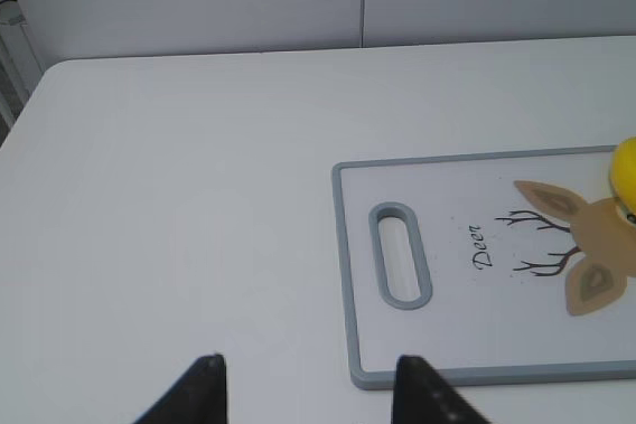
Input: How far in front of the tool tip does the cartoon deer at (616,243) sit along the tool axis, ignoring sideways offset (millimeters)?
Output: 312 mm
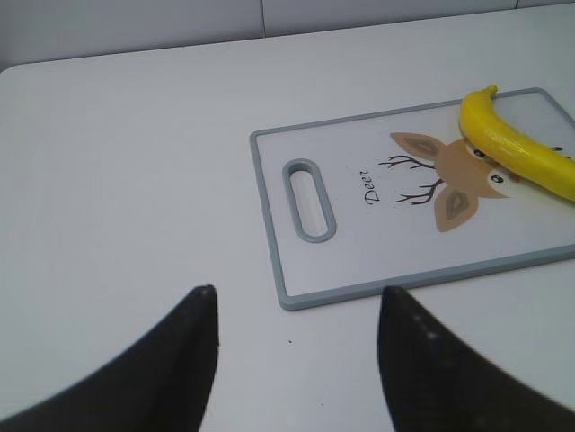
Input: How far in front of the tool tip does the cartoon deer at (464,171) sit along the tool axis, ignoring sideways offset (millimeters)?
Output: 345 mm
